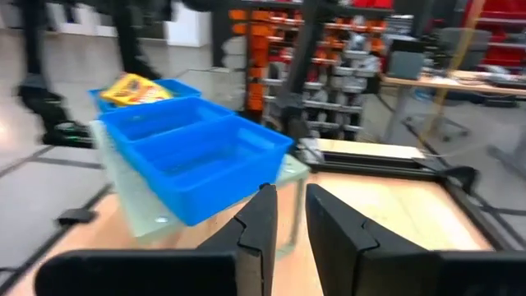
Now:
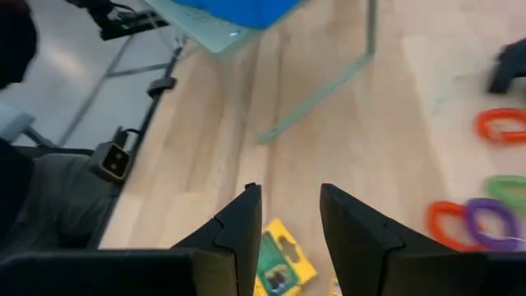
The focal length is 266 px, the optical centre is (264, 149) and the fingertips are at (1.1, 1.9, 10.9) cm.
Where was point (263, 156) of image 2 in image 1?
out of view
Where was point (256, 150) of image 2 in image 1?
out of view
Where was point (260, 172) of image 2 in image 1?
out of view
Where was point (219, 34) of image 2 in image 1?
[146, 217]
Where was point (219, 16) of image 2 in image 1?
[155, 192]
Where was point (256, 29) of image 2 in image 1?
[183, 222]
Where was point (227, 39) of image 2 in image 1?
[151, 224]
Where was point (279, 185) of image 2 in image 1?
out of view
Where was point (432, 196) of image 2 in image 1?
out of view
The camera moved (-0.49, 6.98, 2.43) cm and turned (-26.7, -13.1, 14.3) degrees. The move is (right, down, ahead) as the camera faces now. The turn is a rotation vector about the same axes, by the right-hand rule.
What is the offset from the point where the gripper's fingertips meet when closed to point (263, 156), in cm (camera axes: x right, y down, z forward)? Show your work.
Same point in image 1: out of view, so can't triangulate
Depth ≈ 35.5 cm
Right of the camera = (x − centre x) × depth / focal length = (263 − 264) × 35.5 / 266 = -0.1 cm
Down from the camera = (y − centre y) × depth / focal length = (156 − 149) × 35.5 / 266 = 0.9 cm
Offset = (right, down, depth) − fingertips = (-0.1, 0.9, 35.5) − (1.1, 1.9, 10.9) = (-1.2, -1.0, 24.6) cm
Is that point where the fingertips would close? no
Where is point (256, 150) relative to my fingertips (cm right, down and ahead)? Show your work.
Same point in image 1: out of view, so can't triangulate
Depth ≈ 36.4 cm
Right of the camera ≈ -1.0 cm
Down from the camera ≈ 0.0 cm
Offset = (right, down, depth) − fingertips = (-1.0, 0.0, 36.4) − (1.1, 1.9, 10.9) = (-2.1, -1.9, 25.5) cm
Is that point where the fingertips would close? no
